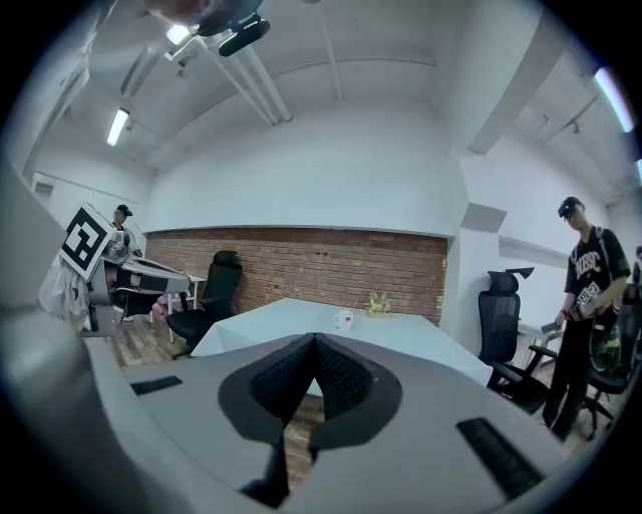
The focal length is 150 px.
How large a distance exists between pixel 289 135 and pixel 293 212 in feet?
3.269

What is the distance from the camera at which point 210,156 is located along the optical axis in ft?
5.770

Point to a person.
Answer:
[586,292]

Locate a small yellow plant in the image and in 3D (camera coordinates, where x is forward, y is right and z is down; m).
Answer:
[377,303], at (1.037, 0.421, 0.327)

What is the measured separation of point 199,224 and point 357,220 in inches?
75.88

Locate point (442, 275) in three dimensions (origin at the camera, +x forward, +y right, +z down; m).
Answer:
(1.075, 1.044, 0.144)

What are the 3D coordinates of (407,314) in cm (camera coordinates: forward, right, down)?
(110.5, 72.5, 46.2)

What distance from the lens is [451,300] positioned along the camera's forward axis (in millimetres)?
937

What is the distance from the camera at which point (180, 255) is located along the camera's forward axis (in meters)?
1.919

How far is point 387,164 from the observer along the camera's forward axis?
1.131 metres

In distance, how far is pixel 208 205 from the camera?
1.624m

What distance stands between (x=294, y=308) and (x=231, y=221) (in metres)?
1.167

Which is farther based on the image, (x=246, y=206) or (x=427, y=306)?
(x=246, y=206)

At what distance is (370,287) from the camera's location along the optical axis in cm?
122.2

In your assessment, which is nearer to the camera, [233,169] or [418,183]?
[418,183]

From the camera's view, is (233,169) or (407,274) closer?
(407,274)

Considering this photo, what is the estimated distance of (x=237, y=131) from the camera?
1.663 meters

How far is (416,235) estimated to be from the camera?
45.70 inches

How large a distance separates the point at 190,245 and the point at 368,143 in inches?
103.97
